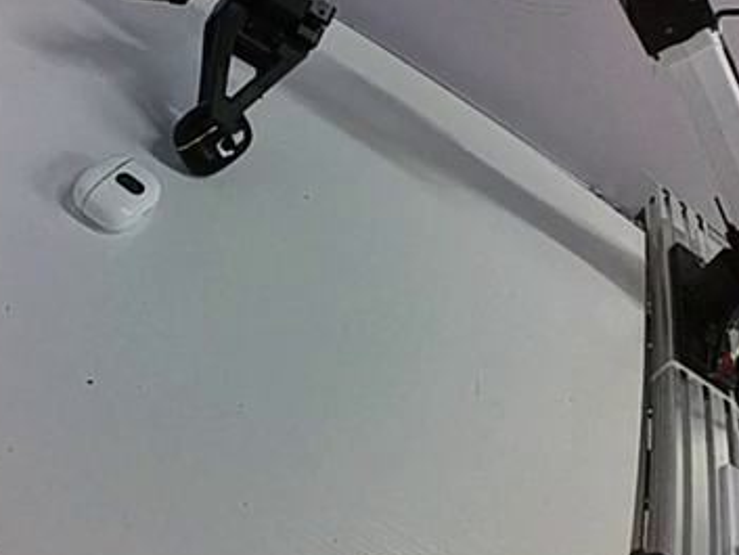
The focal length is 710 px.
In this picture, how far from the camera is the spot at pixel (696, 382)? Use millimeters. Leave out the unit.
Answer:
593
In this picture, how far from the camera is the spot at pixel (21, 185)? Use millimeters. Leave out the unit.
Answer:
396
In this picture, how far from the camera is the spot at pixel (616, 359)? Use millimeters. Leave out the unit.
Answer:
578
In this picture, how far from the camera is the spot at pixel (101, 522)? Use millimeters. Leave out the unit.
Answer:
294
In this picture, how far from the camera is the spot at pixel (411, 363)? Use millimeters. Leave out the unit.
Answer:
460
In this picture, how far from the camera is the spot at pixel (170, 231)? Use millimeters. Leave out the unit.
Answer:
434
